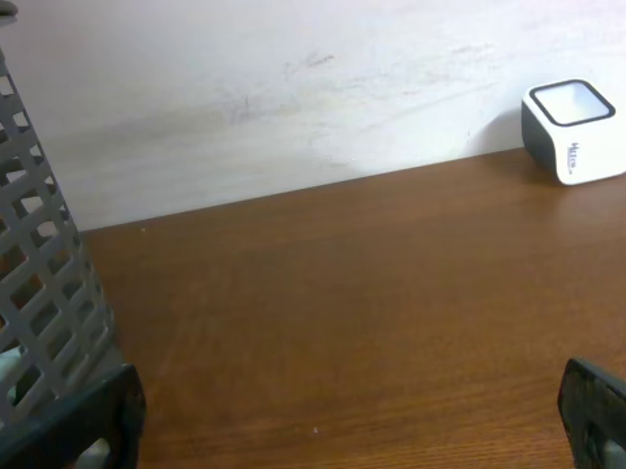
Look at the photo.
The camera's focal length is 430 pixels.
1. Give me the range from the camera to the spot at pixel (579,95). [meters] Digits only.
0.480
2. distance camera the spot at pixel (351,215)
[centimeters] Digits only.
53.8
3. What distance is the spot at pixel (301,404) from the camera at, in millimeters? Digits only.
307
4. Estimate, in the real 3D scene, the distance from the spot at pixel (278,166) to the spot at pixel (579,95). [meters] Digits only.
0.411
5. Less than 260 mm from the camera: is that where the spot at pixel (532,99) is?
No.
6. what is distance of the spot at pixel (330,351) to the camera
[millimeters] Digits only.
346
